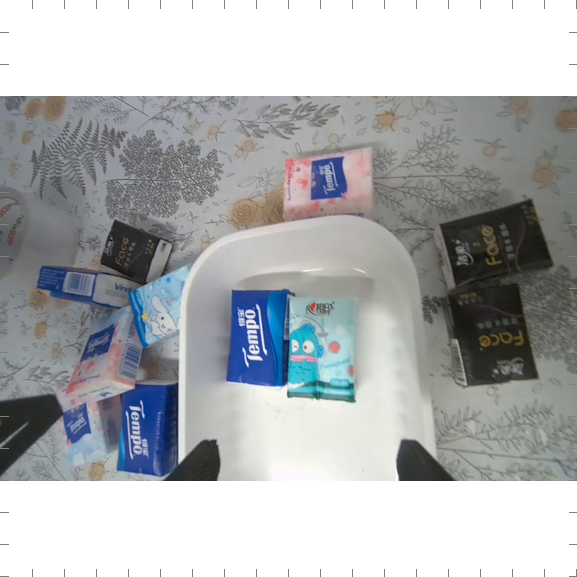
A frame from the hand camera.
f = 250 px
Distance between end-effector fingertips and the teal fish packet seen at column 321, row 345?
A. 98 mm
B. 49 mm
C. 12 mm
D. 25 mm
A. 98 mm
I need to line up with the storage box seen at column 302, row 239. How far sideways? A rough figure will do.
left 6 mm
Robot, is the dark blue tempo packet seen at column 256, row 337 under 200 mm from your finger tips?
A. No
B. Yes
B. Yes
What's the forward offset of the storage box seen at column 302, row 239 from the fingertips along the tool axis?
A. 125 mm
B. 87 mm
A. 125 mm
